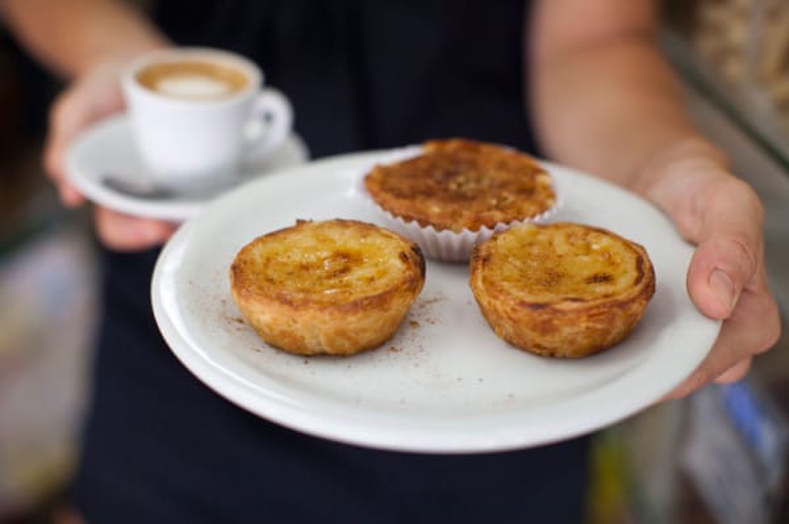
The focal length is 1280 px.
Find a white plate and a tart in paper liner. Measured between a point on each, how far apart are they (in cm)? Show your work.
White plate: at (435, 334), depth ≈ 48.4 cm
Tart in paper liner: at (445, 238), depth ≈ 52.1 cm
Offset in the image plane ≈ 3.7 cm
Depth offset = 52.1 − 48.4 = 3.7 cm
Total distance = √(offset in the image plane² + depth offset²) = √(3.7² + 3.7²) = 5.2 cm
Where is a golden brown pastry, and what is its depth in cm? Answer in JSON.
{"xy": [326, 285], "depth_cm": 47.5}
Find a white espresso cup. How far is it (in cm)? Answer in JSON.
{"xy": [201, 116], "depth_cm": 64.6}
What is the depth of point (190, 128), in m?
0.648
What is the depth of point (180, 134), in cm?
64.6
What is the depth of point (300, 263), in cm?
48.9
